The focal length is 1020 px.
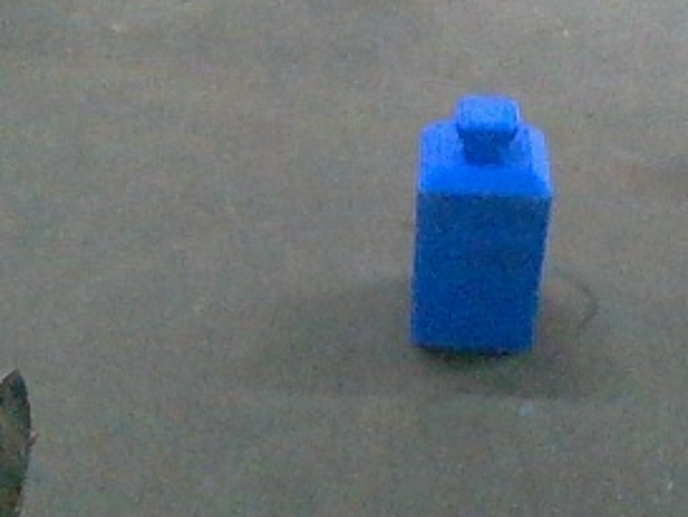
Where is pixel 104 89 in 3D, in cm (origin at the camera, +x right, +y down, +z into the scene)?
(-13.5, -9.6, 57.4)

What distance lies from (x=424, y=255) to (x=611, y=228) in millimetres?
129

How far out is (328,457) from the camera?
1.133ft

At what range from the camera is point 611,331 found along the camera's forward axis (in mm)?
395

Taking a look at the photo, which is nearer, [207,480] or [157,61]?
[207,480]

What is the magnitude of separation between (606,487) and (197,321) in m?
0.17

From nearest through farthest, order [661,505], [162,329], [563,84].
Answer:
[661,505] < [162,329] < [563,84]

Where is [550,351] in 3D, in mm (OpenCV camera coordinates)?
(78, 35, 385)

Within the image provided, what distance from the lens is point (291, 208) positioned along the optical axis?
46.9 centimetres

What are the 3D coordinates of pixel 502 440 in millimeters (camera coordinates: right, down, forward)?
(54, 62, 351)

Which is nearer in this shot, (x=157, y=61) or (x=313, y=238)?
(x=313, y=238)

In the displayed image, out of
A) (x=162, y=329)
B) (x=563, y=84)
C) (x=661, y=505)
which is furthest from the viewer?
(x=563, y=84)

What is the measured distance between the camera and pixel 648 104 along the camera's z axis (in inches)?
21.95

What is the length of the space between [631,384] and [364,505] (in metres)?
0.11

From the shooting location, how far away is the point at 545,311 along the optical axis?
40.5 centimetres

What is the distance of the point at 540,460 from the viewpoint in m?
0.34

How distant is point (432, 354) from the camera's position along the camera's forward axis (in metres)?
0.39

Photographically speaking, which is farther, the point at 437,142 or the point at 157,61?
the point at 157,61

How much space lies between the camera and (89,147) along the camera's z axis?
1.694 ft

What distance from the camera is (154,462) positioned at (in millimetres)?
344

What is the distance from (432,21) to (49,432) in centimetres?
40.9

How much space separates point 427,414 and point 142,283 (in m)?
0.14

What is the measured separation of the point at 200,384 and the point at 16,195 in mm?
165
